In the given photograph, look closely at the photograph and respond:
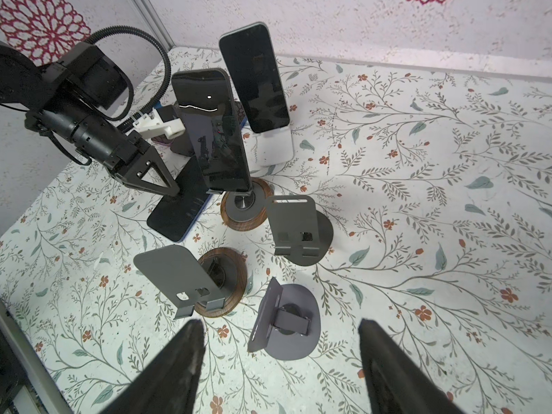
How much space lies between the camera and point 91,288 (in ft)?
1.353

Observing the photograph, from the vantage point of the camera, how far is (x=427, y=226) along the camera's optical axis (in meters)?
0.301

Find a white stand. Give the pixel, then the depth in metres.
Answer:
(276,147), 0.422 metres

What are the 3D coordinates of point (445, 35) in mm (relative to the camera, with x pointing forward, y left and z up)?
(394, -300, 285)

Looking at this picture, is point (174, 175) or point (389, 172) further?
point (174, 175)

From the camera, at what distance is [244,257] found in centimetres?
35.7

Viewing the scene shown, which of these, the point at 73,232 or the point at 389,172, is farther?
the point at 73,232

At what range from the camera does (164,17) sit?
689 millimetres

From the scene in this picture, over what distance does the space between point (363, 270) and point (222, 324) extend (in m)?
0.203

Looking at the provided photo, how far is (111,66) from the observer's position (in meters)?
0.342

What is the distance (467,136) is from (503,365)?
0.276 meters

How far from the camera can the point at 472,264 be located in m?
0.271

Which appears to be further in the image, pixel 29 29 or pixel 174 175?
pixel 29 29

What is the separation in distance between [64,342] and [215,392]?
0.276m

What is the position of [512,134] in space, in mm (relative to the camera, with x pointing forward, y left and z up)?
(320, -339, 98)

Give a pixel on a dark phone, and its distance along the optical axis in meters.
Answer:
(214,132), 0.283 meters

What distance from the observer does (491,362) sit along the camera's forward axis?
0.765 ft

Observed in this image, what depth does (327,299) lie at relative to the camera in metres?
0.301

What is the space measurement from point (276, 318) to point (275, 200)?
115mm
